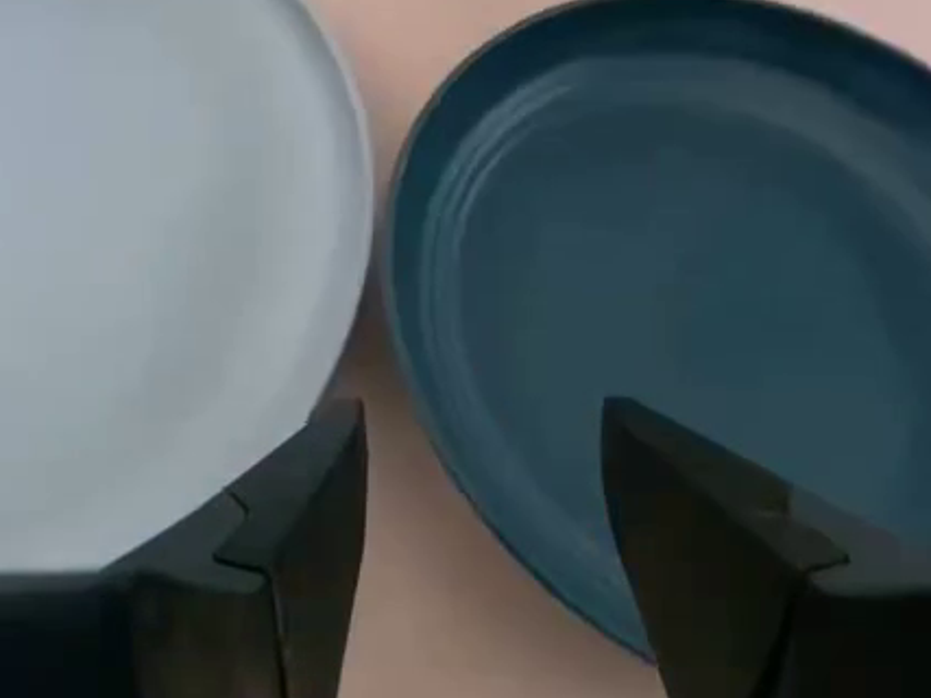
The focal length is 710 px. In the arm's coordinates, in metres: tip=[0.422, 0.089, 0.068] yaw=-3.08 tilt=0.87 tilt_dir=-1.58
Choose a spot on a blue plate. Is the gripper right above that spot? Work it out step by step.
Blue plate: at (733, 230)
Spot straight below the gripper: (430, 547)
Error right in the image ≈ 0.091 m
Error up in the image ≈ 0.092 m
Image right, in the arm's axes = (cos(yaw), sin(yaw)) = (cos(-3.08), sin(-3.08)) = (-0.998, -0.062)
Image up, in the arm's axes = (-sin(yaw), cos(yaw)) = (0.062, -0.998)
Move = error right · image right + error up · image up = 0.091 · (-0.998, -0.062) + 0.092 · (0.062, -0.998) = (-0.085, -0.097) m
Target = tip + move = (0.422, 0.089) + (-0.085, -0.097) = (0.337, -0.008) m
Length of the move = √((-0.085)² + (-0.097)²) = 0.129 m
Lined up (within 0.02 m)? 0.129 ≥ 0.02, so no
